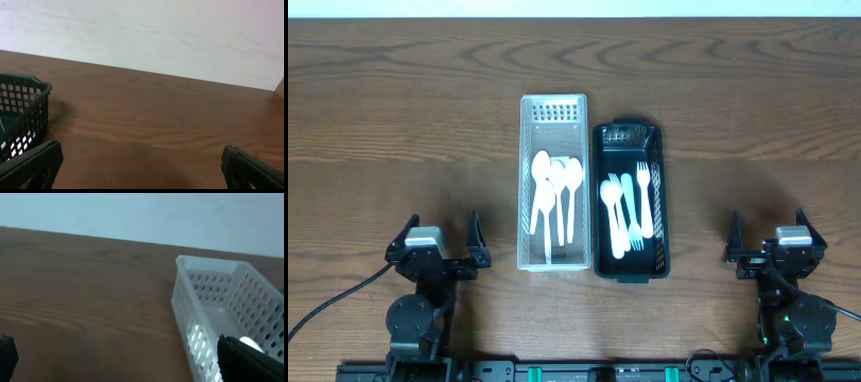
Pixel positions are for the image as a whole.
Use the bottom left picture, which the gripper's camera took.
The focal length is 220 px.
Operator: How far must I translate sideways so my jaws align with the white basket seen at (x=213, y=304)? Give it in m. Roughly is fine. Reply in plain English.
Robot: 0.18 m right.
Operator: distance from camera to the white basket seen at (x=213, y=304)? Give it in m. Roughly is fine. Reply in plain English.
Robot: Depth: 0.40 m.
